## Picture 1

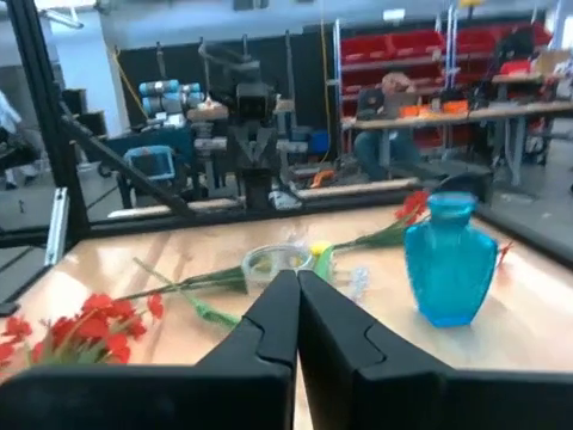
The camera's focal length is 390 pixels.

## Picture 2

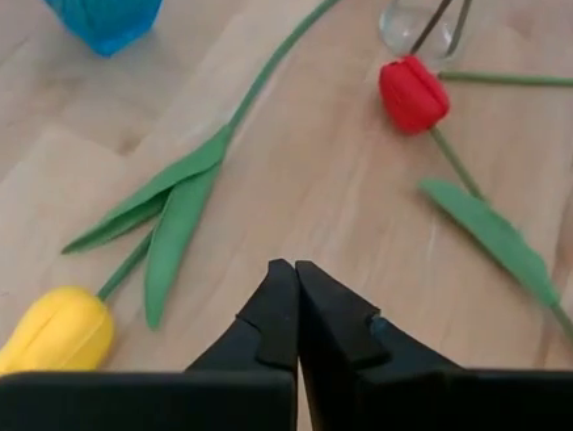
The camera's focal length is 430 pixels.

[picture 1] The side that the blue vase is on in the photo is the right.
